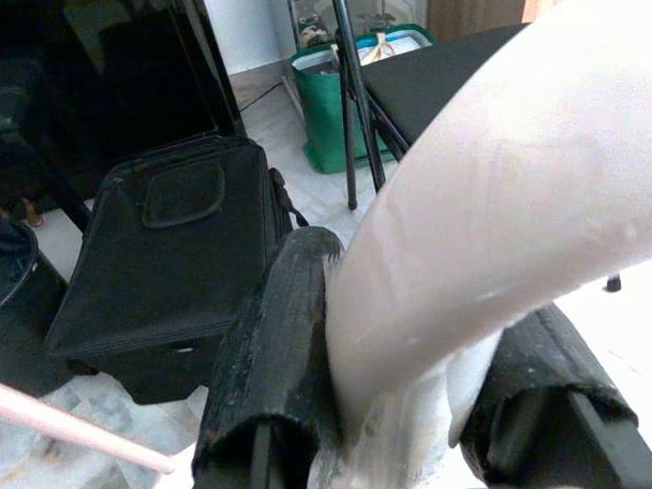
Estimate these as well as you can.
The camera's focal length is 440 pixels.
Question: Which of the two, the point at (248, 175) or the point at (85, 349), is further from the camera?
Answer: point at (248, 175)

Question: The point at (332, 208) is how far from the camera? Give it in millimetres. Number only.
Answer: 1097

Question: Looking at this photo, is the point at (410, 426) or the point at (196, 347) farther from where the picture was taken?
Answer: point at (196, 347)

